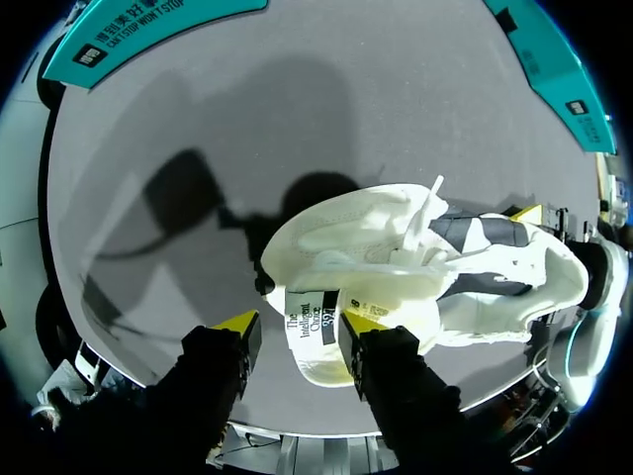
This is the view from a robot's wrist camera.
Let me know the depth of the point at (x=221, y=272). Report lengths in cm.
18.4
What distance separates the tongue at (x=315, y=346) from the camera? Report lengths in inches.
4.3
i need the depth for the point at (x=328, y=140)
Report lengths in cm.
15.6
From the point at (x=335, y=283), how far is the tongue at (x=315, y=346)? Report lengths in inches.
1.6
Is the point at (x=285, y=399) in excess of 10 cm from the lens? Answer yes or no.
yes
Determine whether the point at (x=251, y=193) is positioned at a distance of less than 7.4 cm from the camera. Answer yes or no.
no
